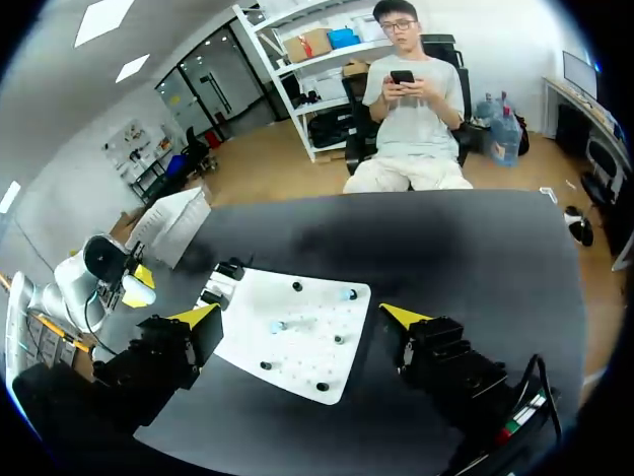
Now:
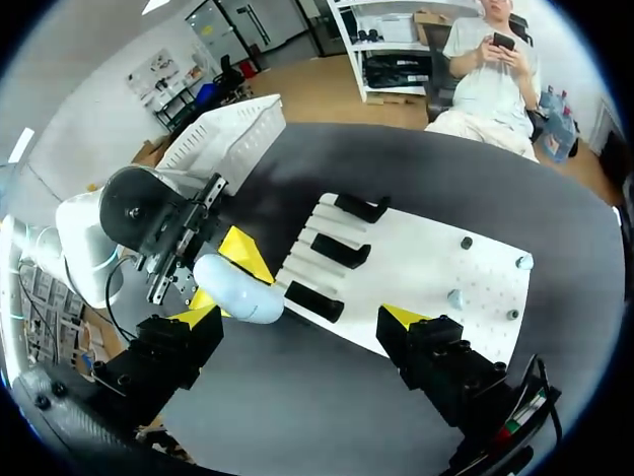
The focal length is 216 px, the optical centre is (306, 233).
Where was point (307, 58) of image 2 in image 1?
[265, 124]
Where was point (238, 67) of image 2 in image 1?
[204, 138]
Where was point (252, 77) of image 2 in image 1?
[217, 147]
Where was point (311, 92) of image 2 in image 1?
[267, 160]
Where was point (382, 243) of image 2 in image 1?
[243, 293]
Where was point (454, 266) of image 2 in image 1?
[287, 305]
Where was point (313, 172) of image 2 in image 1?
[218, 248]
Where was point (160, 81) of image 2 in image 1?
[134, 152]
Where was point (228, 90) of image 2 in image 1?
[195, 162]
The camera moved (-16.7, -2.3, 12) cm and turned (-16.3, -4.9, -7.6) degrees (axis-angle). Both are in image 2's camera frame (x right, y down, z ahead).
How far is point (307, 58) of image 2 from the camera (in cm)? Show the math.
Same point in image 1: (265, 124)
Lens distortion: too large to triangulate
Depth ≈ 290.1 cm
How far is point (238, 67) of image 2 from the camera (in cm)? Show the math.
Same point in image 1: (204, 138)
Lens distortion: too large to triangulate
Depth ≈ 327.2 cm
